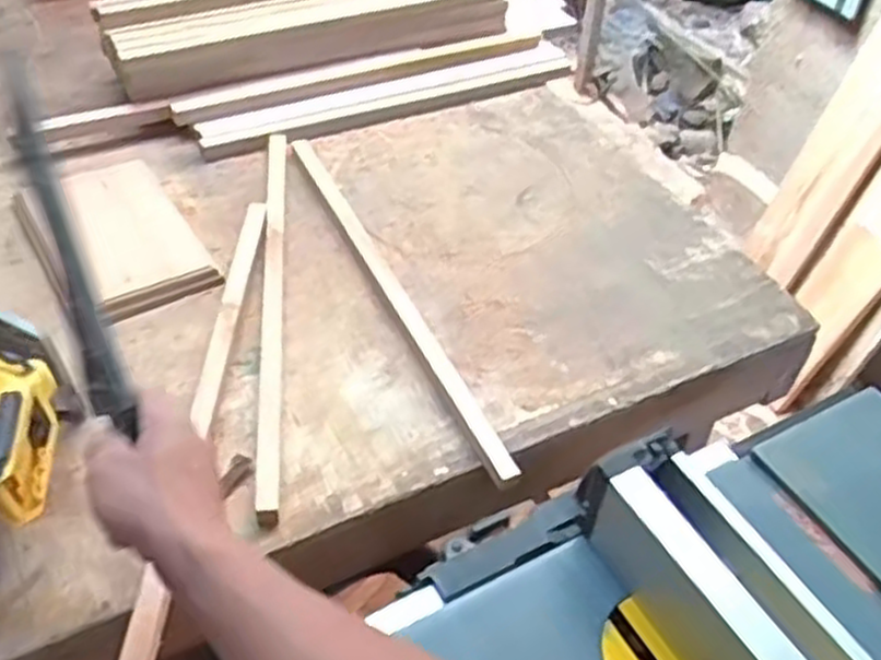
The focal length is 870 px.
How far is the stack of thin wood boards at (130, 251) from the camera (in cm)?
85.1
